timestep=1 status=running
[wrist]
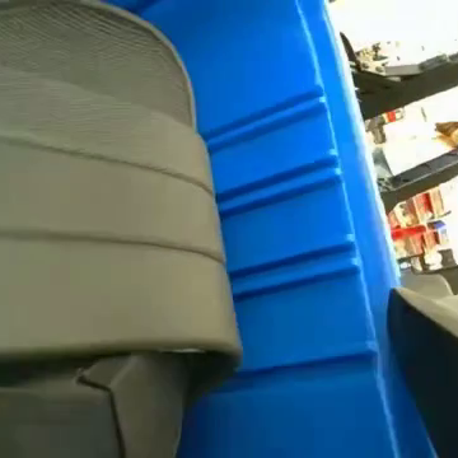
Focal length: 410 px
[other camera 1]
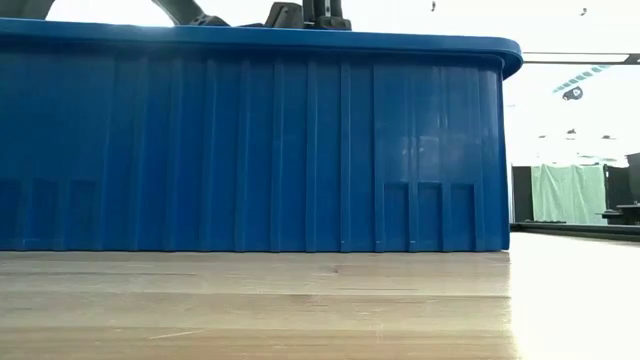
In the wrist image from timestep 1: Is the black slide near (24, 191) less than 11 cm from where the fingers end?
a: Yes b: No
a: Yes
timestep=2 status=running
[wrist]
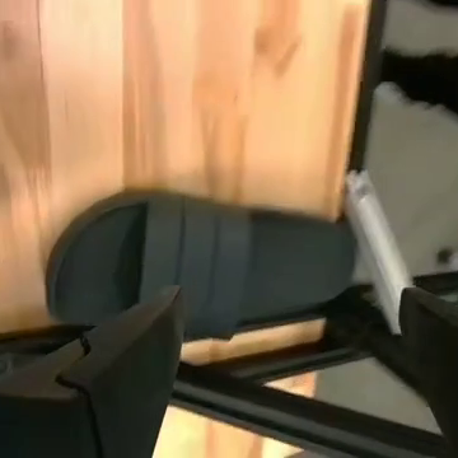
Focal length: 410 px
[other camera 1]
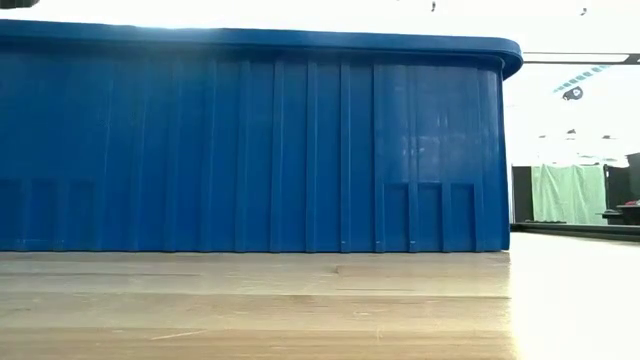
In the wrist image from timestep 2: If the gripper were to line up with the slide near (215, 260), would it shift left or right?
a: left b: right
a: left
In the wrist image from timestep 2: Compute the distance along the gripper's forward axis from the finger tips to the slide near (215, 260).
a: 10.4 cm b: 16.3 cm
b: 16.3 cm
